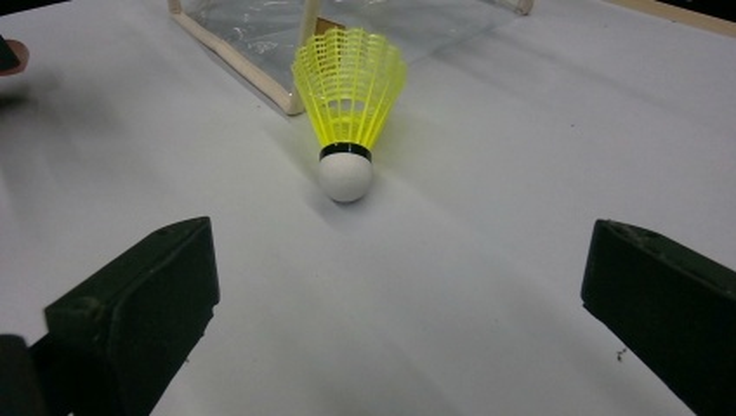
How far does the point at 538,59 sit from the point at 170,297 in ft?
0.991

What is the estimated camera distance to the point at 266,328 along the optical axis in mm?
152

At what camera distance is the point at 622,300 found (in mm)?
80

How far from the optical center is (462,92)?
0.848ft

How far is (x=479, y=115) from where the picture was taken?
0.790 ft

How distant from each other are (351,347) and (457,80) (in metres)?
0.202

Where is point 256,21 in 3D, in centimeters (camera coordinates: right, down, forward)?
(-9.7, -16.2, 32.7)

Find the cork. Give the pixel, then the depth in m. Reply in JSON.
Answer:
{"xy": [346, 177], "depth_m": 0.178}

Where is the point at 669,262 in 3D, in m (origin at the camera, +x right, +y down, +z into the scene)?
(0.056, 0.010, 0.069)

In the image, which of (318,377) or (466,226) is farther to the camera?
(466,226)

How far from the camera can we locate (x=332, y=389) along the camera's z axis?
0.448 feet

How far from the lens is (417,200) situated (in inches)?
7.68

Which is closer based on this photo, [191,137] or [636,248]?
[636,248]

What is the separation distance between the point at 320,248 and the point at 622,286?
123mm

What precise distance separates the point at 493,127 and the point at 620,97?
3.79 inches

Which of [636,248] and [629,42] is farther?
[629,42]

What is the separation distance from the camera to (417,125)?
0.235m

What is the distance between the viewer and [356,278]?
16.6cm
